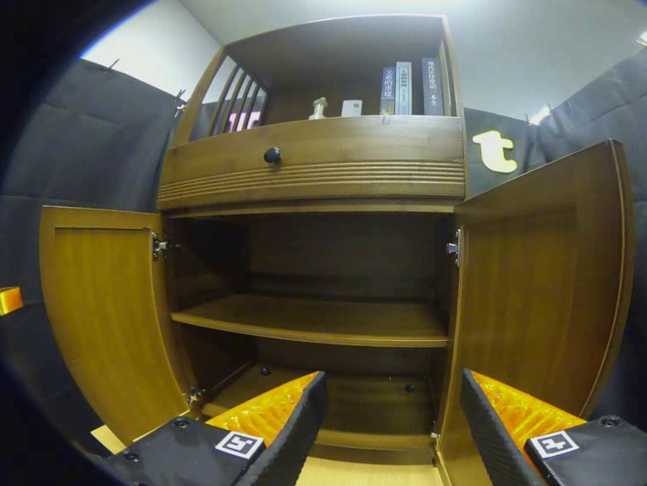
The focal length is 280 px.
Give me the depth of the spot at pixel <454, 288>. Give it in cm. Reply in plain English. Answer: About 32.2 cm.
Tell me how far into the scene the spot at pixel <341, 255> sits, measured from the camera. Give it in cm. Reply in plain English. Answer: It's roughly 68.6 cm from the lens.
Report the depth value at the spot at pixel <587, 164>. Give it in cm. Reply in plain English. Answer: Roughly 8.1 cm.
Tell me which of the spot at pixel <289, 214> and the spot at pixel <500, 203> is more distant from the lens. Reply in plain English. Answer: the spot at pixel <289, 214>
